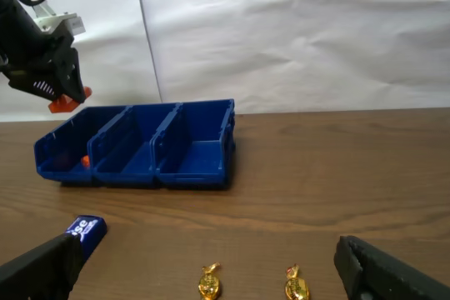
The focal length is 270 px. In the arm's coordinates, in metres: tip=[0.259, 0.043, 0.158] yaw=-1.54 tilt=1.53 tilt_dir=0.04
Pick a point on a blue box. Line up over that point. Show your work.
Blue box: at (87, 229)
Where the gripper would land: below the image
Error right in the image ≈ -0.172 m
Error up in the image ≈ 0.157 m
Image right, in the arm's axes = (cos(yaw), sin(yaw)) = (cos(-1.54), sin(-1.54)) = (0.031, -1.000)
Image up, in the arm's axes = (-sin(yaw), cos(yaw)) = (1.000, 0.031)
Move = error right · image right + error up · image up = -0.172 · (0.031, -1.000) + 0.157 · (1.000, 0.031) = (0.152, 0.177) m
Target = tip + move = (0.259, 0.043) + (0.152, 0.177) = (0.411, 0.220) m
Length of the move = √(0.152² + 0.177²) = 0.233 m
Lined up already (within 0.02 m)? 0.233 ≥ 0.02, so no
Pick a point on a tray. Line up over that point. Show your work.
Tray: at (189, 154)
Where the gripper would land: below the image
Error right in the image ≈ -0.069 m
Error up in the image ≈ 0.342 m
Image right, in the arm's axes = (cos(yaw), sin(yaw)) = (cos(-1.54), sin(-1.54)) = (0.031, -1.000)
Image up, in the arm's axes = (-sin(yaw), cos(yaw)) = (1.000, 0.031)
Move = error right · image right + error up · image up = -0.069 · (0.031, -1.000) + 0.342 · (1.000, 0.031) = (0.340, 0.080) m
Target = tip + move = (0.259, 0.043) + (0.340, 0.080) = (0.599, 0.123) m
Length of the move = √(0.340² + 0.080²) = 0.349 m
Lined up already (within 0.02 m)? 0.349 ≥ 0.02, so no
